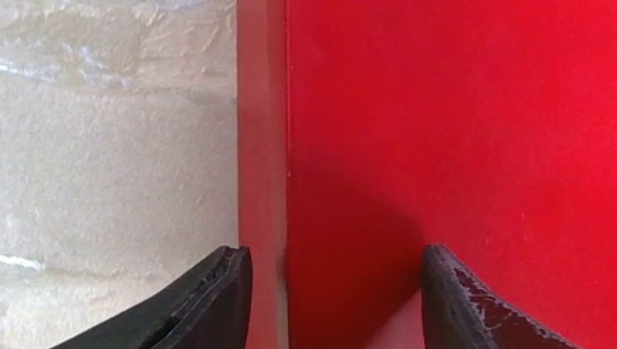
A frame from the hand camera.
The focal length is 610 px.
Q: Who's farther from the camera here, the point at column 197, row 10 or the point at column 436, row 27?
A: point at column 197, row 10
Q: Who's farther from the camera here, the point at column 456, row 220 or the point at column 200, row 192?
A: point at column 200, row 192
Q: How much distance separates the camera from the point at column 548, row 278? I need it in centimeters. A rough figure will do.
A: 16
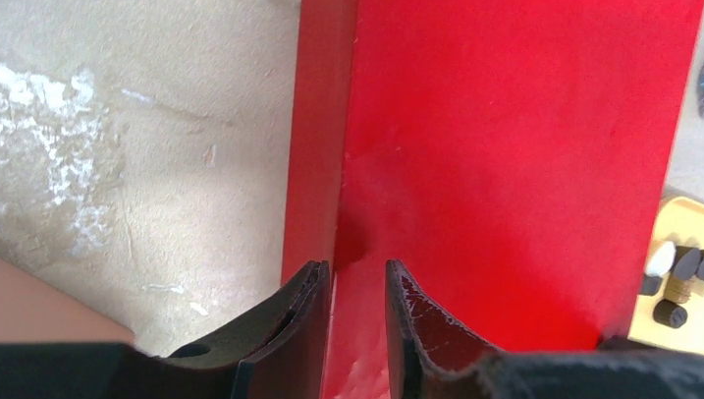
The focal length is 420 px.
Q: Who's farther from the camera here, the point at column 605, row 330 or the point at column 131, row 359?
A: point at column 605, row 330
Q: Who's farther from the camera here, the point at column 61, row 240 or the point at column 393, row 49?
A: point at column 61, row 240
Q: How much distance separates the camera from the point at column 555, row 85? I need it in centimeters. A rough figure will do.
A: 18
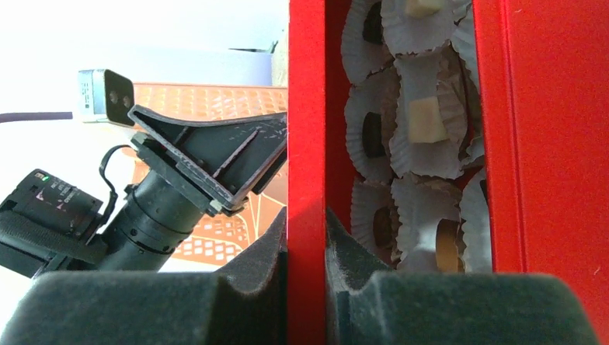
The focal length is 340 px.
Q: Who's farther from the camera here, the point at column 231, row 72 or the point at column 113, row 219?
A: point at column 231, row 72
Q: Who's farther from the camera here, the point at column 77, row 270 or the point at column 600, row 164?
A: point at column 77, row 270
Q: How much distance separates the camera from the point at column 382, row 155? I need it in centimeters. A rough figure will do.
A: 26
